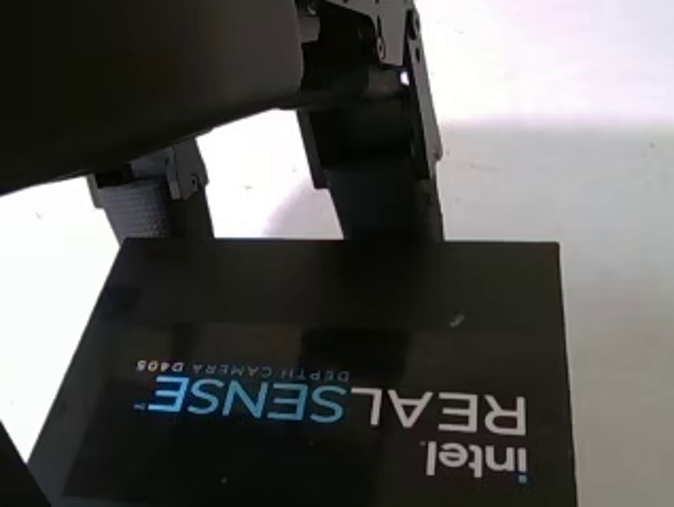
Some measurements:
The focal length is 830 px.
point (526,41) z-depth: 36.5 cm
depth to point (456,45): 35.3 cm
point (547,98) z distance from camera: 34.4 cm
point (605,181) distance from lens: 32.0 cm
